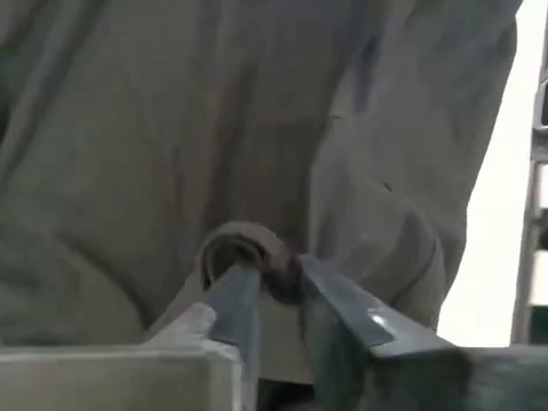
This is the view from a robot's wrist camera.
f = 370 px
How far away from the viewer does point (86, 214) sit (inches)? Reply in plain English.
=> Point (86, 214) appears at a camera distance of 9.2 inches.
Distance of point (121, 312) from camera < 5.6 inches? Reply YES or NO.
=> NO
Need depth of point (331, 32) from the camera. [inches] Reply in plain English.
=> The camera sees point (331, 32) at a depth of 11.2 inches.
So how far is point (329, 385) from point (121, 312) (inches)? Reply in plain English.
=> Point (121, 312) lies at a distance from point (329, 385) of about 7.7 inches.
